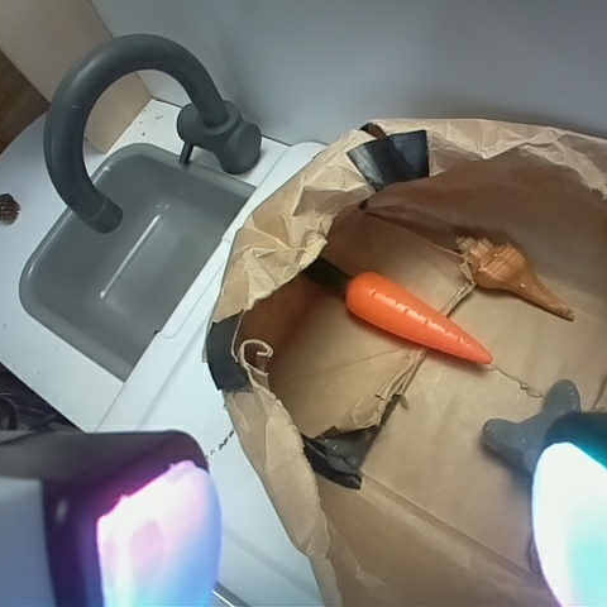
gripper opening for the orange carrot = 2.3 centimeters
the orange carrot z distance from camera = 24.8 centimeters
